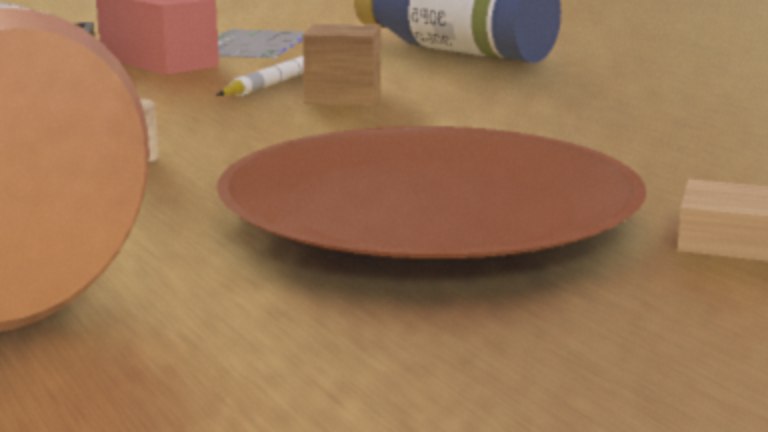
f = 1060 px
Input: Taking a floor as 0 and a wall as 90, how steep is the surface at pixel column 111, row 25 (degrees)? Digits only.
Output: 90
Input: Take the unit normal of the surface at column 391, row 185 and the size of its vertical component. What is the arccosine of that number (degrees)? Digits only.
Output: 0
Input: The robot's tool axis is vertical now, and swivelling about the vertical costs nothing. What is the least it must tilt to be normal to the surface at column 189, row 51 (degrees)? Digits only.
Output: 90
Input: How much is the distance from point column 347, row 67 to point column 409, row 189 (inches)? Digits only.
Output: 5.2
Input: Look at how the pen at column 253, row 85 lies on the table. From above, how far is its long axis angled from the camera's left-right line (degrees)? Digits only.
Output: 65
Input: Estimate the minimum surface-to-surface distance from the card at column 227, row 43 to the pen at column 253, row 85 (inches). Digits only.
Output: 1.2
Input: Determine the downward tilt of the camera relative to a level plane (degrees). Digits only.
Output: 19
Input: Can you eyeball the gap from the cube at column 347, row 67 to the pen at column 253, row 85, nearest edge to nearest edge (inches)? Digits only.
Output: 0.8
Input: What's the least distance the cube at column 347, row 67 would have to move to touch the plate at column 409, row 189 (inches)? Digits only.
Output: 2.9
